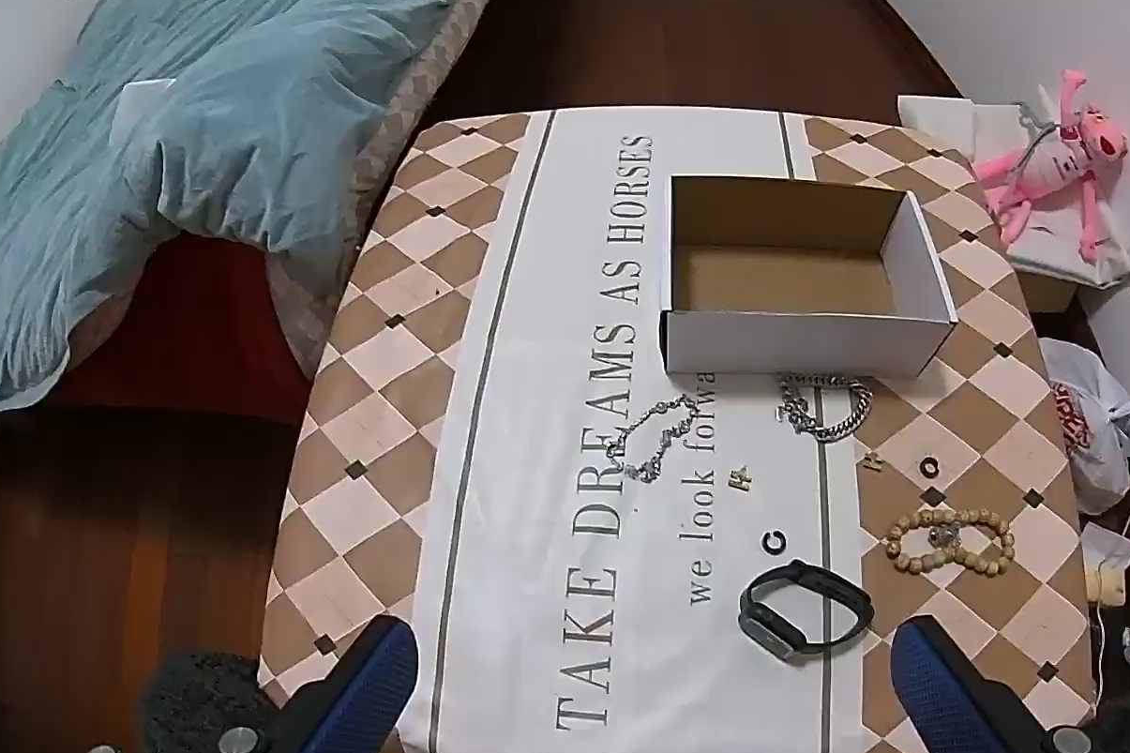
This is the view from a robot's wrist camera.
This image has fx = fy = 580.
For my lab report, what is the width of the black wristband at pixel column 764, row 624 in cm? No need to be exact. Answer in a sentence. It's about 7 centimetres across.
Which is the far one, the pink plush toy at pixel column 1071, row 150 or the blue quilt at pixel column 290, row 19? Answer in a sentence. The pink plush toy, it's more distant.
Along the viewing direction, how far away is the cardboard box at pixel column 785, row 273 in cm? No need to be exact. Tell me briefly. Approximately 41 centimetres.
